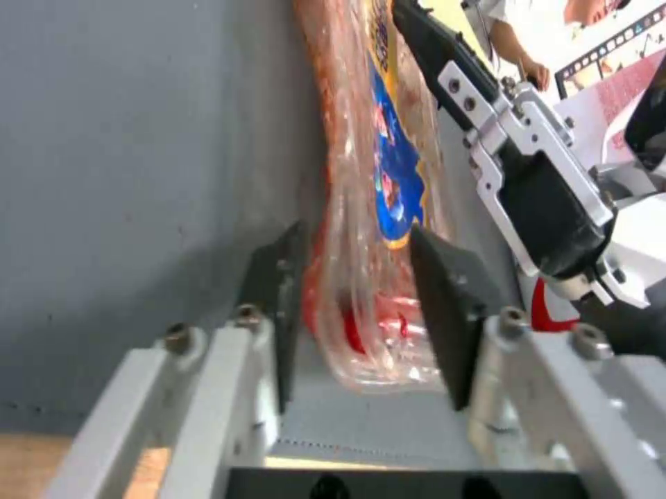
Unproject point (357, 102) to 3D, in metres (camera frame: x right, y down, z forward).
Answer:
(0.010, -0.043, 0.133)

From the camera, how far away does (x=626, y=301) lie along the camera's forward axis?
0.486 feet

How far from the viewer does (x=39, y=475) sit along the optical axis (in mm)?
69

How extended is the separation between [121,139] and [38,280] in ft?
0.118

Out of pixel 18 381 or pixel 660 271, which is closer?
pixel 18 381

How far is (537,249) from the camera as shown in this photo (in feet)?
0.477

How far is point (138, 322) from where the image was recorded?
8.9 centimetres

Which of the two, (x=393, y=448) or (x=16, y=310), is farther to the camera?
(x=393, y=448)

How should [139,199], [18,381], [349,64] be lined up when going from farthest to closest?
[349,64] → [139,199] → [18,381]

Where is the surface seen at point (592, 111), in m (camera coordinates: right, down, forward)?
(0.286, -0.113, 0.368)

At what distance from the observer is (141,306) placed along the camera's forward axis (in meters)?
0.090

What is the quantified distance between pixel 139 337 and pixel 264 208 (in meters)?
0.057

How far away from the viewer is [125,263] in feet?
0.295

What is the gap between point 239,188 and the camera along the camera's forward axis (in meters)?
0.124

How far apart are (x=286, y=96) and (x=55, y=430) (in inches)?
4.92

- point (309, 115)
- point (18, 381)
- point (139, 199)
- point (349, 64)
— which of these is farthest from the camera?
point (309, 115)

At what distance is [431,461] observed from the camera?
183 millimetres

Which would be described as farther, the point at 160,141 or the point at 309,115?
the point at 309,115

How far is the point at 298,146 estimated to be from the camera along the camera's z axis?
15.5cm

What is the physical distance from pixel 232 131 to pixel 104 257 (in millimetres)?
58

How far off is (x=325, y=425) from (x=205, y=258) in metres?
0.065

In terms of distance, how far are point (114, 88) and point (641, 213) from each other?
19.8 cm

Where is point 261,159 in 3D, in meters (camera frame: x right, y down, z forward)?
(-0.028, -0.027, 0.136)
